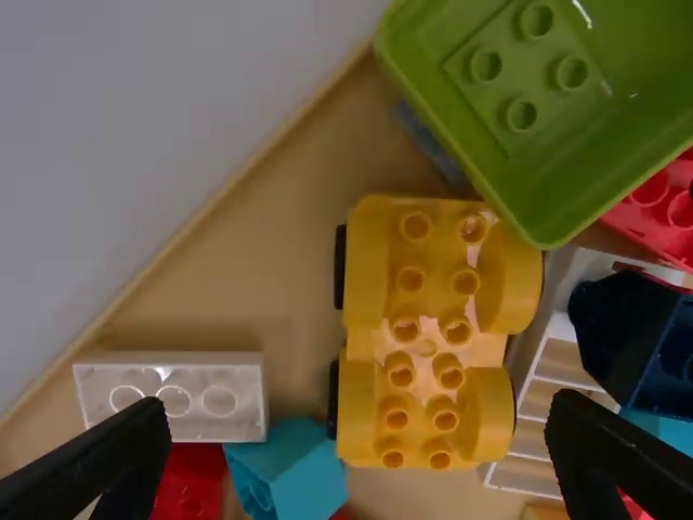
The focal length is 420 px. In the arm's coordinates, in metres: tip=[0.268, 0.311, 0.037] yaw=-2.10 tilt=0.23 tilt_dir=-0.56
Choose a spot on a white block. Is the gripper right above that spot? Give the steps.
White block: pixel (212, 394)
Going straight down, the gripper lands at: (356, 344)
Offset right in the image ≈ -0.051 m
Offset up in the image ≈ -0.024 m
Image right, in the arm's axes = (cos(yaw), sin(yaw)) = (cos(-2.10), sin(-2.10)) = (-0.505, -0.863)
Image up, in the arm's axes = (-sin(yaw), cos(yaw)) = (0.863, -0.505)
Move = offset right · image right + offset up · image up = -0.051 · (-0.505, -0.863) + (-0.024) · (0.863, -0.505) = (0.005, 0.056) m
New position = tip + move = (0.268, 0.311) + (0.005, 0.056) = (0.273, 0.367) m
Length of the move = √(0.005² + 0.056²) = 0.056 m
Lined up (within 0.02 m)? 0.056 ≥ 0.02, so no
